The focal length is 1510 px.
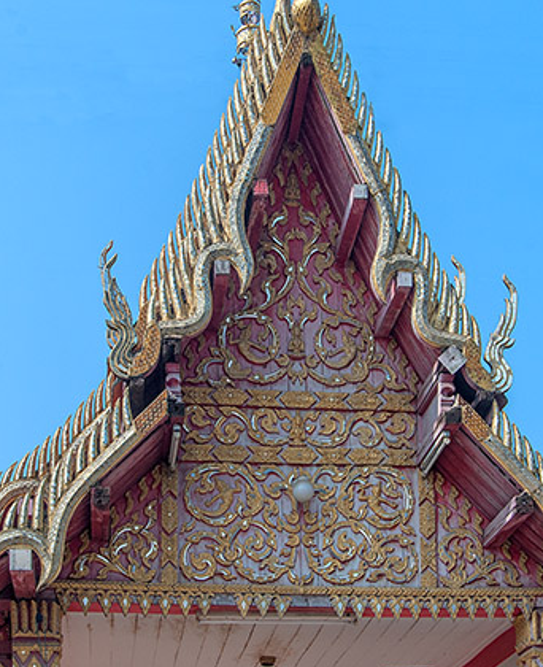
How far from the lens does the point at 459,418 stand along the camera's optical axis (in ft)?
25.7

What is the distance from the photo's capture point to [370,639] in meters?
9.09

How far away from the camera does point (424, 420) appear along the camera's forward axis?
27.5 ft

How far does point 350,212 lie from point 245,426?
132 cm

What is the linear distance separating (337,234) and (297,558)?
191 cm

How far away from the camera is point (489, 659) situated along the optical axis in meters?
9.55

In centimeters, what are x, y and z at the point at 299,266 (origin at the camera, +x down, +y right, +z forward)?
(-39, 16, 874)

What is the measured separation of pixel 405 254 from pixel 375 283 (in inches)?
9.7

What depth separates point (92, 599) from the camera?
26.1 feet

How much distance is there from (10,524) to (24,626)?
67 cm

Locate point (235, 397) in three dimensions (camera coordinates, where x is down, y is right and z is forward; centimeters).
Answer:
(36, -20, 841)

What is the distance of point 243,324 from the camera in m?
8.59

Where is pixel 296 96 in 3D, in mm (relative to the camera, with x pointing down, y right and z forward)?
(-1374, 142, 8692)

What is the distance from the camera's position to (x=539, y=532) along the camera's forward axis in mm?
8072

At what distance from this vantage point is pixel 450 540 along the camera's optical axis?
27.4 ft

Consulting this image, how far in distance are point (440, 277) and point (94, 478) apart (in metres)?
2.19

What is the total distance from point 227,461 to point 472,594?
151 cm

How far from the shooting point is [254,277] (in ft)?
28.4
